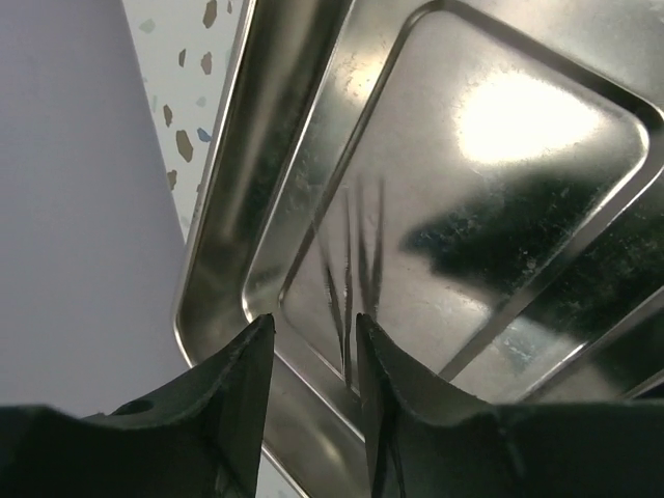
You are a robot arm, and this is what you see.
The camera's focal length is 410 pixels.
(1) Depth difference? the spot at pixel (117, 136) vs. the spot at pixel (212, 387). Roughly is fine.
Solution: about 188 millimeters
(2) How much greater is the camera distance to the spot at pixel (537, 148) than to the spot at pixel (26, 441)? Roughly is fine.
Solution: about 98 millimeters
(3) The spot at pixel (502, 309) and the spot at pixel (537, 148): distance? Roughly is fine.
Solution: about 60 millimeters
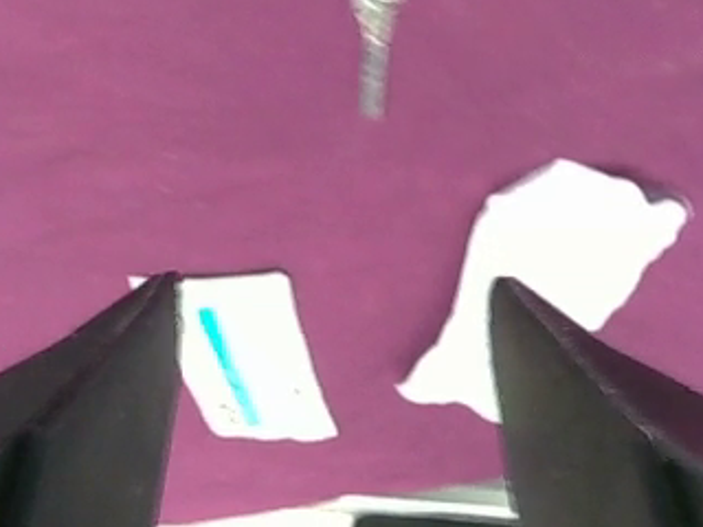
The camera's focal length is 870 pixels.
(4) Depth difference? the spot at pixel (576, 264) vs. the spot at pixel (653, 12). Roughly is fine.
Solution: about 58 millimeters
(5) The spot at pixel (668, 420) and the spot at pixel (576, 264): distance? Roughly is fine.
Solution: about 160 millimeters
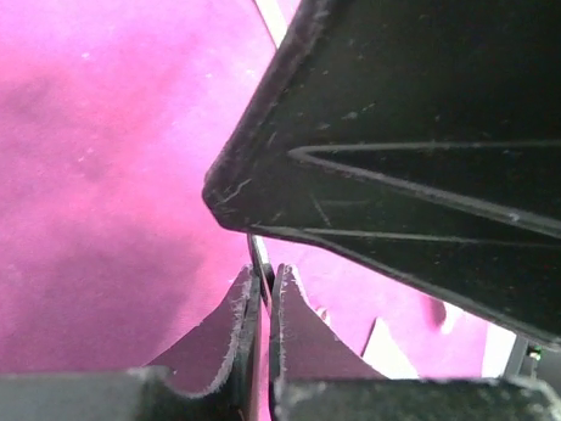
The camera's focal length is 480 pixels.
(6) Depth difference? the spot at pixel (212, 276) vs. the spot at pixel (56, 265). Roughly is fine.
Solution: about 38 millimeters
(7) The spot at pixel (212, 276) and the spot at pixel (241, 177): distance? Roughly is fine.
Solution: about 89 millimeters
